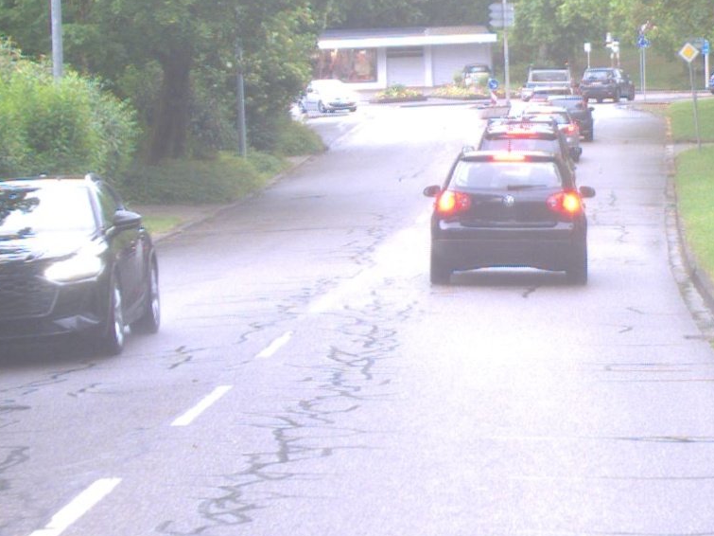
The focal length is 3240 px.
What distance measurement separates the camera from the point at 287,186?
7454 cm

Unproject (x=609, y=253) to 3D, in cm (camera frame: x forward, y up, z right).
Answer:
(3497, 16, 273)

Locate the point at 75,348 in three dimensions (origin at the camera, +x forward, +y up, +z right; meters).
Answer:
(26.12, -0.64, -2.26)

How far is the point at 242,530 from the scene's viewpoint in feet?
43.3

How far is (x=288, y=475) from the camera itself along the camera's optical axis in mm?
15800

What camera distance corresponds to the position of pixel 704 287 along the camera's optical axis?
33517mm

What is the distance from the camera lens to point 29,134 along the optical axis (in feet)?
137

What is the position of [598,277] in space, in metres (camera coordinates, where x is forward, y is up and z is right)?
(35.38, -0.11, 2.63)

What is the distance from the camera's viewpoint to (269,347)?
985 inches

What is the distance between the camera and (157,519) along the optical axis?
1377 centimetres

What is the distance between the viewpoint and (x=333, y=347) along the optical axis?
24.7 metres

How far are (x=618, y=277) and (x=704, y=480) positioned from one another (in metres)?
20.4

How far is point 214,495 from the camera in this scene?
579 inches
